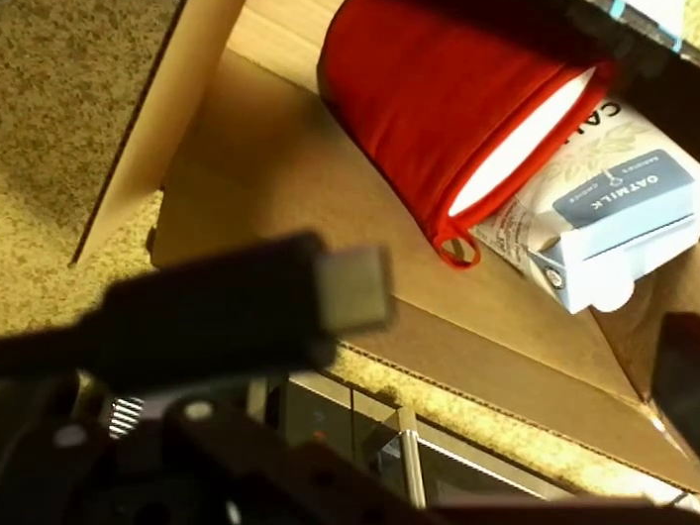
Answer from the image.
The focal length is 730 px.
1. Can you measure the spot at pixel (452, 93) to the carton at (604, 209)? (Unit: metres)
0.112m.
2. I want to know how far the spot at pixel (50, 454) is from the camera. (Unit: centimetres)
10.2cm.
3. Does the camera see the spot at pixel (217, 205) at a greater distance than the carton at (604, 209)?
Nope.
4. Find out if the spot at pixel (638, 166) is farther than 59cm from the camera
Nope.
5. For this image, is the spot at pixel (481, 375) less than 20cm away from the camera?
Nope.
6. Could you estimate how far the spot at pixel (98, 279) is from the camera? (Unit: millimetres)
671mm.
